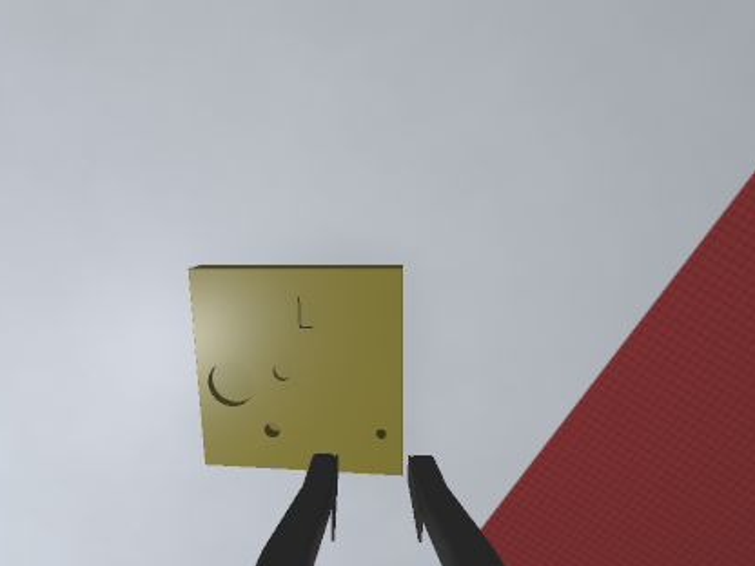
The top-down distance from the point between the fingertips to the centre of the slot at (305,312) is 65mm.
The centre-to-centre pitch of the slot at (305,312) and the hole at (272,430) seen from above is 85mm.
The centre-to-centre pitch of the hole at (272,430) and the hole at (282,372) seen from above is 42mm.
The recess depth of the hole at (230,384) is 7mm.
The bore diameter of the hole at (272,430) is 11mm.
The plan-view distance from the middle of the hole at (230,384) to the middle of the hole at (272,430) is 41mm.
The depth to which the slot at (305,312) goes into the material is 4mm.
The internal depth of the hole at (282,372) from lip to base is 4mm.
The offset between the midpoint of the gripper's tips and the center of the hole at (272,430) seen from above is 84mm.
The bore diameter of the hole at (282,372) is 12mm.
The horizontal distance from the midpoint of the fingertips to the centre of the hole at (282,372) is 66mm.
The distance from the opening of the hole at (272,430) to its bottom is 9mm.
